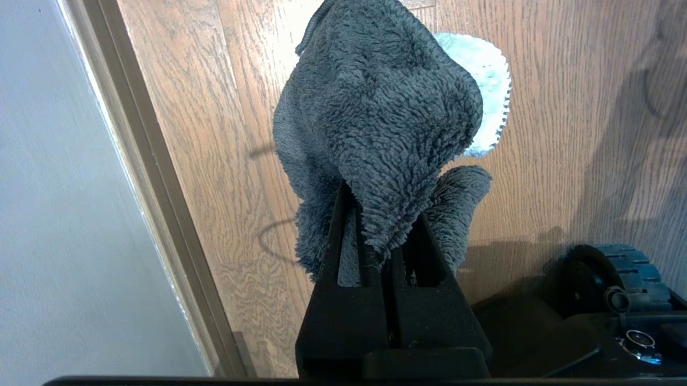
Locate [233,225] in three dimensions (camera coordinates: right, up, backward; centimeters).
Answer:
(-16.8, -4.3, -53.2)

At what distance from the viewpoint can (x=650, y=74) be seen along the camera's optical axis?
1.394 feet

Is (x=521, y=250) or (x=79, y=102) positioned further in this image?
(x=521, y=250)

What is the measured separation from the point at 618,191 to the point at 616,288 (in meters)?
0.17

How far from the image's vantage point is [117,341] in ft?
1.28

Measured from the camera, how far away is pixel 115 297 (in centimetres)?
39.3

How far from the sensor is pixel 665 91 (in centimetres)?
43.2

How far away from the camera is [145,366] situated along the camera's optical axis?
42.7 cm

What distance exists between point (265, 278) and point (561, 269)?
0.47 metres

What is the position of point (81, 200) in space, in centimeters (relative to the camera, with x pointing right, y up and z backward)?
(-27.3, -0.3, -36.1)

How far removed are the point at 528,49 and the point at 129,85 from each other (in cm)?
48.8

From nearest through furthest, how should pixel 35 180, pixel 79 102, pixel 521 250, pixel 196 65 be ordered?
pixel 35 180
pixel 79 102
pixel 196 65
pixel 521 250

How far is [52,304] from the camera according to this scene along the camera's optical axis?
0.32m

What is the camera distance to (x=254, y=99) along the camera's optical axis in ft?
1.50

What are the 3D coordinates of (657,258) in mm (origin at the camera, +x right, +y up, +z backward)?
(482, -93, -527)

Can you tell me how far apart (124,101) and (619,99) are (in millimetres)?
612

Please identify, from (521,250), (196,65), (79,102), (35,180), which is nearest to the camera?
(35,180)

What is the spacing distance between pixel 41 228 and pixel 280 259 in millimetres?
305

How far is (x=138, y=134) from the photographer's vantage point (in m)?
0.43

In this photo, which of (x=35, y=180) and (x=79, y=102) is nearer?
(x=35, y=180)

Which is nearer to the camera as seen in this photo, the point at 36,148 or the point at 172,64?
the point at 36,148

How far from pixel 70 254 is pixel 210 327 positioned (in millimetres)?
261

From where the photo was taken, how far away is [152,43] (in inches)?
16.98
